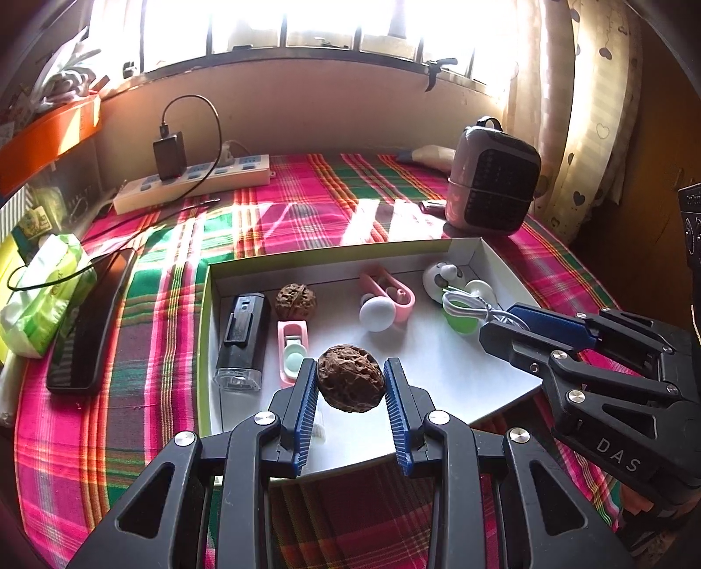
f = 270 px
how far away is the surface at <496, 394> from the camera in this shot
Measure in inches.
6.4 in

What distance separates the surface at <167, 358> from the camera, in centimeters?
15.6 cm

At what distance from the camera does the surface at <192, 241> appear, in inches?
9.5 in

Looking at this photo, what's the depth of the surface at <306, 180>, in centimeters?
36.5 cm

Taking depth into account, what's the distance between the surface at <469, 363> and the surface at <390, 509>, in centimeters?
11.5 cm

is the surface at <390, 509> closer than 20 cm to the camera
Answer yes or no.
yes

